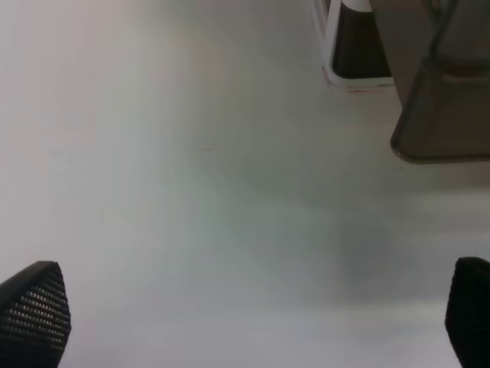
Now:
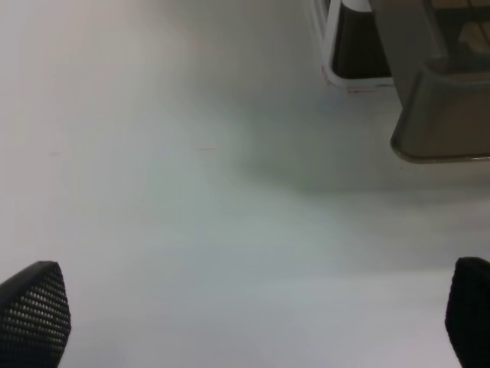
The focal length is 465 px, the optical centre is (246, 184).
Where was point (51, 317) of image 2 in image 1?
on the gripper
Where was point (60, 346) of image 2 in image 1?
on the gripper
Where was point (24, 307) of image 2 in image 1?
on the gripper
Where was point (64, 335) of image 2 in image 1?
on the gripper
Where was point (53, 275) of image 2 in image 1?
on the gripper
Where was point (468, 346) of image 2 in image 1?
on the gripper
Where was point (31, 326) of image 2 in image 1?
on the gripper
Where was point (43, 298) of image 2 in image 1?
on the gripper
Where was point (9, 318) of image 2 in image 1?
on the gripper
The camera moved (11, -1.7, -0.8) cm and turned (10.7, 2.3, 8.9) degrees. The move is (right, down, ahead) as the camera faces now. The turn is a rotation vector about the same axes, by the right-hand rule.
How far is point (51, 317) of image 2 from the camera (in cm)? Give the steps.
Same point in image 1: it moves with the camera, so can't triangulate
Depth by eye ≈ 11.2 cm
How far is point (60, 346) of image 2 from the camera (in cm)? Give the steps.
Same point in image 1: it moves with the camera, so can't triangulate
Depth by eye ≈ 11.7 cm
